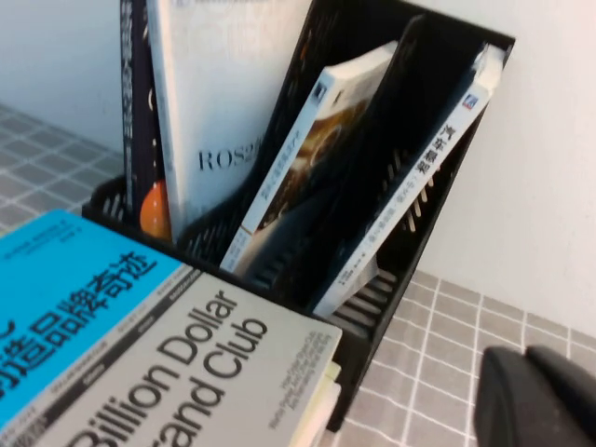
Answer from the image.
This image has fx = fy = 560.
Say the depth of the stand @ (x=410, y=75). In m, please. 0.524
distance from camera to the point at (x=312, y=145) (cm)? 41.5
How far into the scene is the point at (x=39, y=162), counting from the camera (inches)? 25.0
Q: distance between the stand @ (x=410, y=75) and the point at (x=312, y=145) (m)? 0.165
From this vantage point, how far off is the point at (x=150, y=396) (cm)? 30.3
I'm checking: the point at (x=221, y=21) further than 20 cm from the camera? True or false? true
